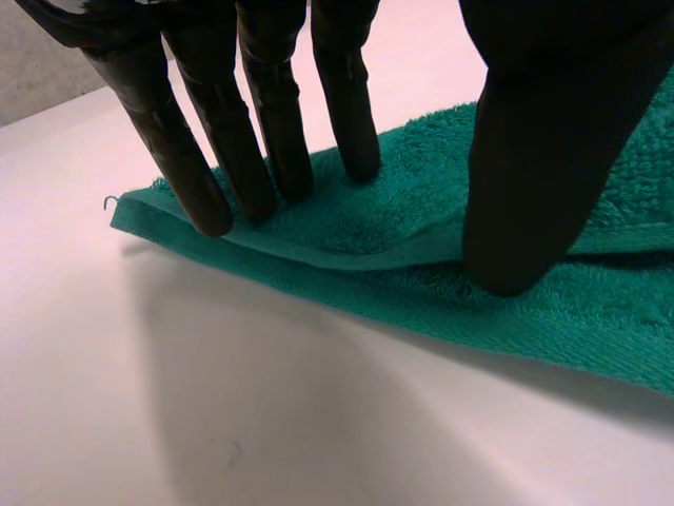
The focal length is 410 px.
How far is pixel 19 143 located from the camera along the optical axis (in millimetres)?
397

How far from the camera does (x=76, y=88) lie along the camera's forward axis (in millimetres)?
514

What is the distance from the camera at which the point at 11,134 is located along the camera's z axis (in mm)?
437

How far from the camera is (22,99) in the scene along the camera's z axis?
0.491m

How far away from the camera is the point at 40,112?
0.491 m

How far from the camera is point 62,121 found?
0.431m
